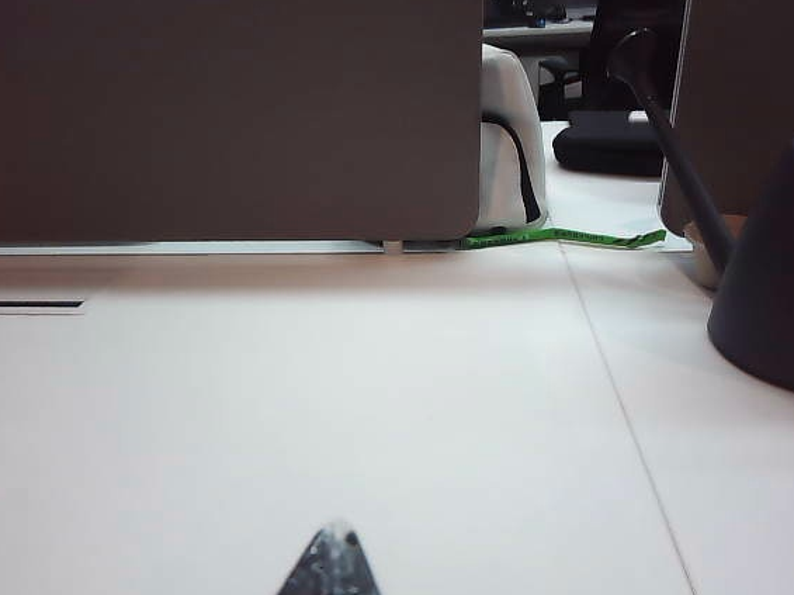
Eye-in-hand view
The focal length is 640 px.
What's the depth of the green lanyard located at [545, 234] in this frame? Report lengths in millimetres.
809 millimeters
